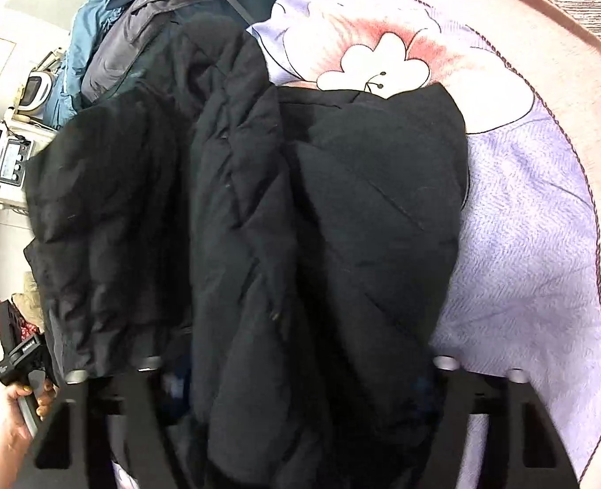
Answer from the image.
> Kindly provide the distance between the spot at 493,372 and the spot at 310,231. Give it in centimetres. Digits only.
9.6
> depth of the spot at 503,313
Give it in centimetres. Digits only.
8.4
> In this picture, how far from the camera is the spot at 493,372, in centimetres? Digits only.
8.2
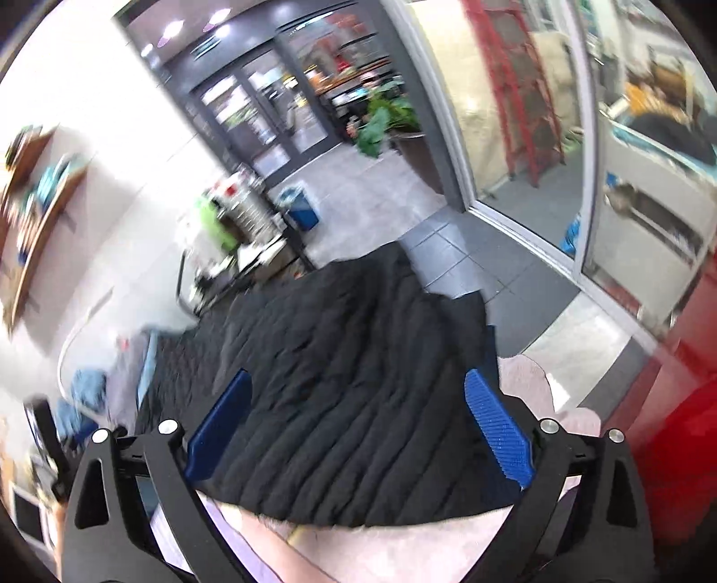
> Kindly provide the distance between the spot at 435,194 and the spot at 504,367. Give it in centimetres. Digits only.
191.2
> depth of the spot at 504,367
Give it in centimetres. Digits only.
39.9
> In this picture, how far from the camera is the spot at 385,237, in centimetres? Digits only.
200.3
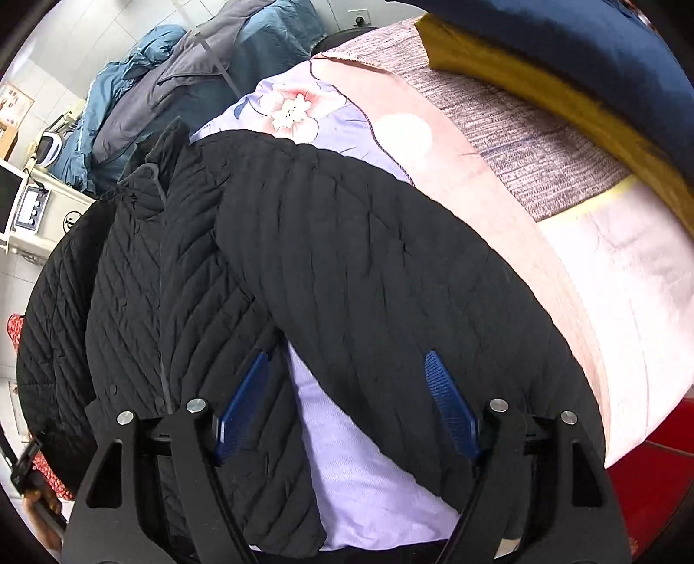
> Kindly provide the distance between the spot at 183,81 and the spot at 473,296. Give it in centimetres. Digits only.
89.9
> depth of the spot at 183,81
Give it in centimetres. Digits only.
51.1
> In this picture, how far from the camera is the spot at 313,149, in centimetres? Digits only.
26.0
